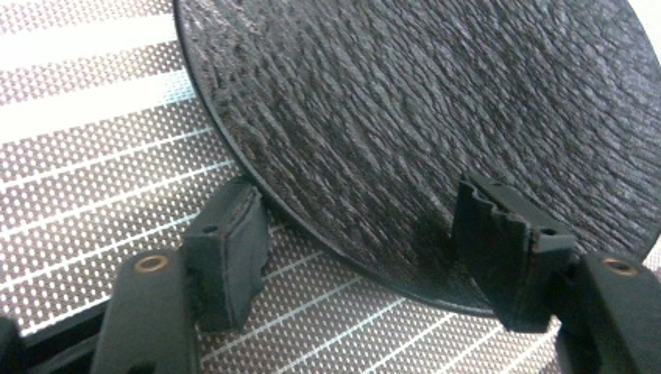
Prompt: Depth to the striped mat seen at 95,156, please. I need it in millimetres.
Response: 96 mm

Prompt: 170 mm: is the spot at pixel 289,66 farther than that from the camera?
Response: No

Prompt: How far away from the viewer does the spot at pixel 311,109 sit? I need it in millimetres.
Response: 106 mm

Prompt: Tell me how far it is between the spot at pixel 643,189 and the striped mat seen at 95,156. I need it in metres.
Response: 0.195 m

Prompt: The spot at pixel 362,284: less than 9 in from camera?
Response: Yes

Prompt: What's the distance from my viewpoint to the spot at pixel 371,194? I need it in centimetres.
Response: 10.2 cm

